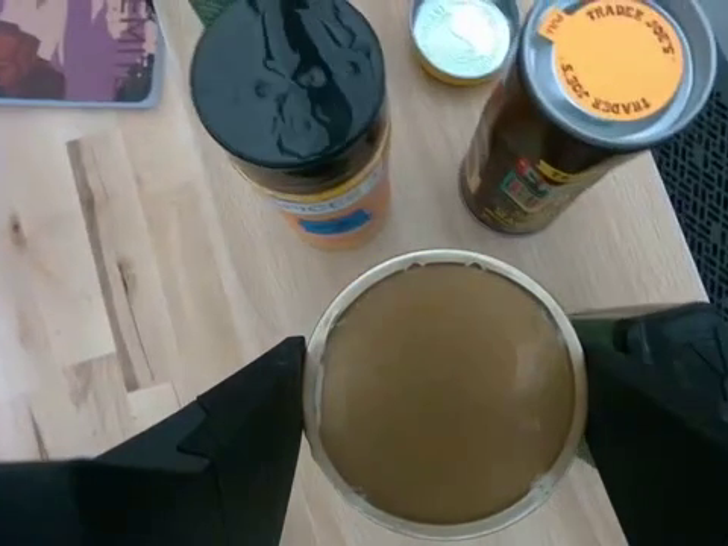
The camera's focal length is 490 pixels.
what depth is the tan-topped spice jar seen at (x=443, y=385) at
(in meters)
0.100 m
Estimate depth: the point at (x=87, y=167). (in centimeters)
38.6 cm
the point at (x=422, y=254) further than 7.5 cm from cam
yes
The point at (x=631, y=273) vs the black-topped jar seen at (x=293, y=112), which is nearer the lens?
the black-topped jar seen at (x=293, y=112)
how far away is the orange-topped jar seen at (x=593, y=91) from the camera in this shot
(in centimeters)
11.6 cm
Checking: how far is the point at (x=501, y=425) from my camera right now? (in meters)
0.098 m
